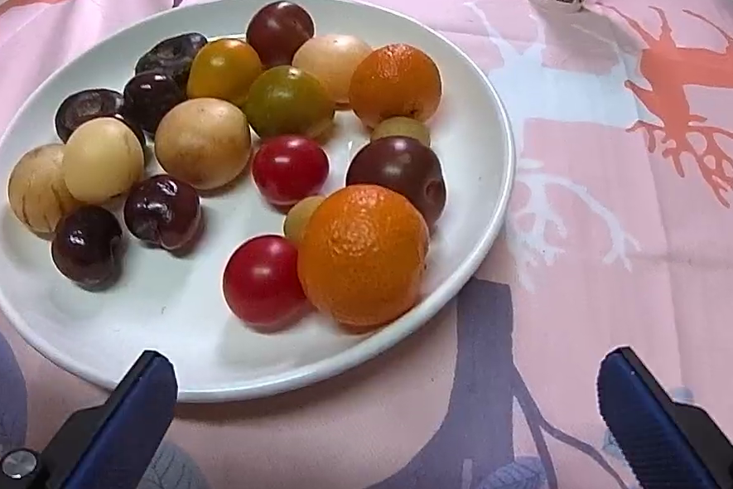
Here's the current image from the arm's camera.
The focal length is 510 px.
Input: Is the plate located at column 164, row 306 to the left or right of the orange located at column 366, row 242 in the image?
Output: left
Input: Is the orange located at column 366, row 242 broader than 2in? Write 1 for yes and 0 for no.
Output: 0
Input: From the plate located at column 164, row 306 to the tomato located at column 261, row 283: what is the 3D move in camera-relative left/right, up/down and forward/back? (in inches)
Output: 2in to the right; 1in up; 1in back
